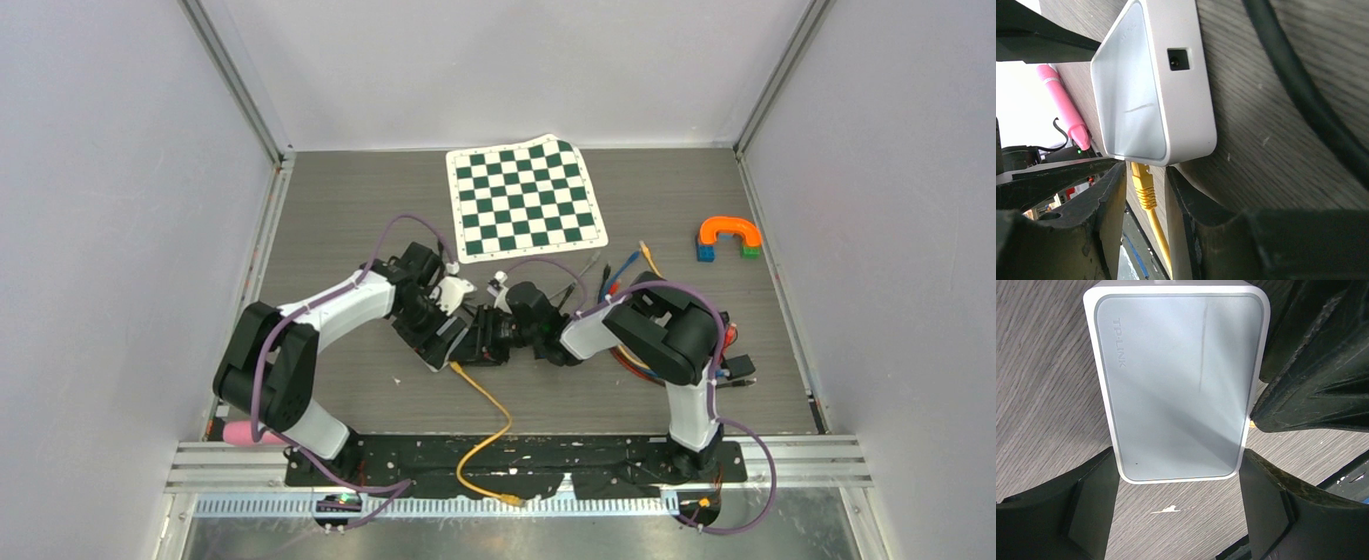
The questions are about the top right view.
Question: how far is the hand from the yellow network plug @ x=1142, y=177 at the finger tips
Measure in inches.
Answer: 0.2

